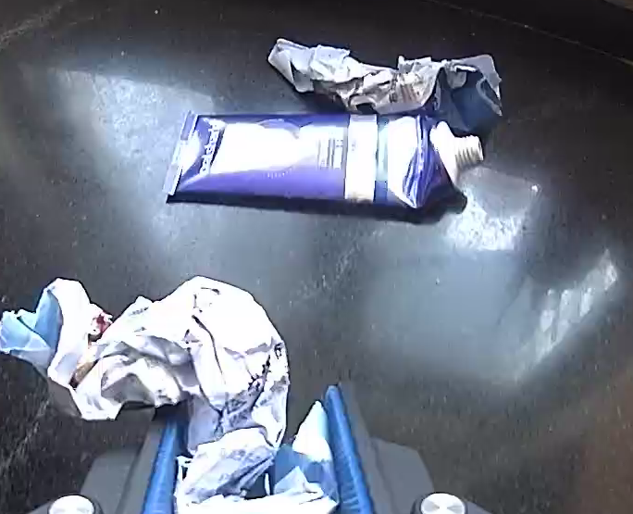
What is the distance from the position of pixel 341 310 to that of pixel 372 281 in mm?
20

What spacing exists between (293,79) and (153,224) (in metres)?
0.111

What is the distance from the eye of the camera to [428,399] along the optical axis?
218mm

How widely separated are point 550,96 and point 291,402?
227 millimetres

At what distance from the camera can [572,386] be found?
0.219 meters

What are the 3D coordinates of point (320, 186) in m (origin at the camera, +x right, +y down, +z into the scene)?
(0.002, -0.032, 0.257)

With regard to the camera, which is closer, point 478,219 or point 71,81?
point 478,219

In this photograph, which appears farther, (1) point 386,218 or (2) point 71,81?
(2) point 71,81

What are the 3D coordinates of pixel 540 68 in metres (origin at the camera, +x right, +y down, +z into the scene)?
(0.139, -0.115, 0.316)

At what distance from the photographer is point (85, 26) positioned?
0.343 meters

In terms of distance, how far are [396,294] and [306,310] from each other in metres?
0.039

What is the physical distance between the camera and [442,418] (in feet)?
0.702

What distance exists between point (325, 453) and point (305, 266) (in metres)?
0.149

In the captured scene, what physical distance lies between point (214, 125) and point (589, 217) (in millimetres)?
197

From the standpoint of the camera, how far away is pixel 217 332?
4.19 inches

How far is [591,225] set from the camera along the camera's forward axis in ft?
0.850

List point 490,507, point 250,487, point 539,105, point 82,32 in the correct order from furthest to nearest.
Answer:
point 82,32 → point 539,105 → point 490,507 → point 250,487

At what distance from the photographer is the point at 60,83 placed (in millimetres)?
314

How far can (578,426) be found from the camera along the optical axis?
211mm

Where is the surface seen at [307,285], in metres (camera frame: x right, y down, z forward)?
(-0.004, 0.012, 0.244)

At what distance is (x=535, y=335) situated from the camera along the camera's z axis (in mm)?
231

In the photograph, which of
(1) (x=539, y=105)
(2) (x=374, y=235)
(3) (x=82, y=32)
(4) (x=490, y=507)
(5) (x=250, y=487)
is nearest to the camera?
(5) (x=250, y=487)

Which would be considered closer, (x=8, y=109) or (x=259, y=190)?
(x=259, y=190)
